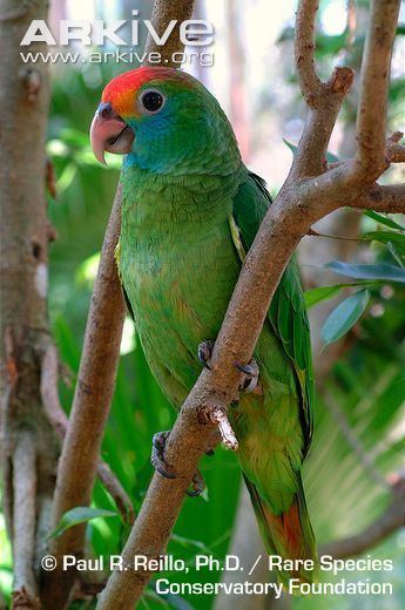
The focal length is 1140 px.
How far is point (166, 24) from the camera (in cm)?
66.7
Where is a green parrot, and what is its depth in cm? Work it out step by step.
Position in the image: (203, 275)
Edges: (136, 70), (309, 577)
Span in pixels = √((309 − 136)² + (577 − 70)²) = 536 px
Actual span ≈ 33.0 cm
Distance = focal length × actual span / span in pixels = 1140 × 33.0 / 536 = 70.2 cm
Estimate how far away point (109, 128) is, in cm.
71.6
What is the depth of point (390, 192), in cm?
56.0
